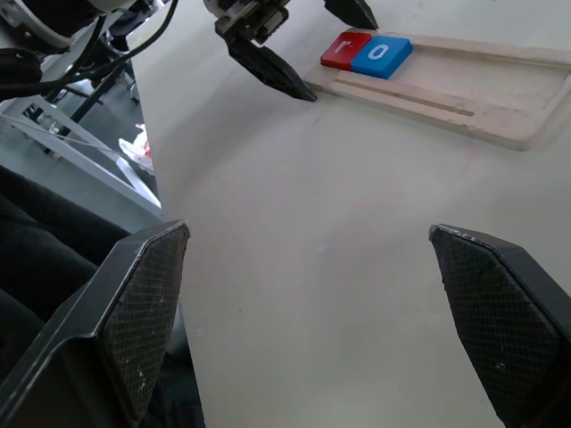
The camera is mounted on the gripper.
The blue block measures 0.03 m across.
The wooden tray sits 0.18 m from the camera.
